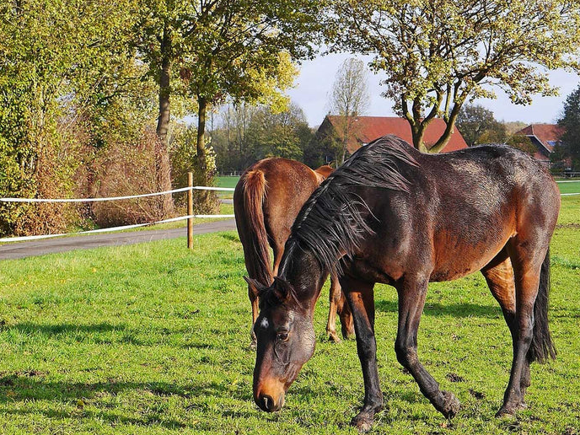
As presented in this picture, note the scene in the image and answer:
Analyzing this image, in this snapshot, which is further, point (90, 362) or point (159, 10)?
point (159, 10)

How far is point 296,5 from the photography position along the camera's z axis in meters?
27.9

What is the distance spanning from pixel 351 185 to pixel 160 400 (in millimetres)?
2125

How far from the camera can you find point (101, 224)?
2200cm

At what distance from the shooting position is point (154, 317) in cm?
795

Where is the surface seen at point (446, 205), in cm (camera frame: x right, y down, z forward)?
(105, -8, 456)

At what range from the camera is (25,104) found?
1770 centimetres

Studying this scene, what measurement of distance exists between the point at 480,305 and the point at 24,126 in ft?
44.5

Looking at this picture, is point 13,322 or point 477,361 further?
point 13,322

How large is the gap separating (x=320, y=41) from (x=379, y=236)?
26353mm

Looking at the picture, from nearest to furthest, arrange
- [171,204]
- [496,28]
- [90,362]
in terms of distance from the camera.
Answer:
[90,362]
[171,204]
[496,28]

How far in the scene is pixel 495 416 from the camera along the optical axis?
15.0 feet

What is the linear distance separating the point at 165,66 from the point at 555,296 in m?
21.0

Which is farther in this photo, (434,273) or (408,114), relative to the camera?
(408,114)

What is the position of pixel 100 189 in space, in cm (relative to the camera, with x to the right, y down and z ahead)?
(-588, -88, 2089)

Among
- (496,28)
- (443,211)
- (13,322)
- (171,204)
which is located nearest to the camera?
(443,211)

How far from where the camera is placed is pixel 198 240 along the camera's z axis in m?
15.7

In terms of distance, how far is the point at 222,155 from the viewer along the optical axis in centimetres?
7478

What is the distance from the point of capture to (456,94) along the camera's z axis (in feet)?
93.1

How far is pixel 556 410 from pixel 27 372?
416 cm

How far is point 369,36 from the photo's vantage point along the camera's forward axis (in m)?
28.0

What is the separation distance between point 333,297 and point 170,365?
6.07 feet

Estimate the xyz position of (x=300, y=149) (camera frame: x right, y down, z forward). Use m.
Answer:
(0.96, -6.22, 61.96)
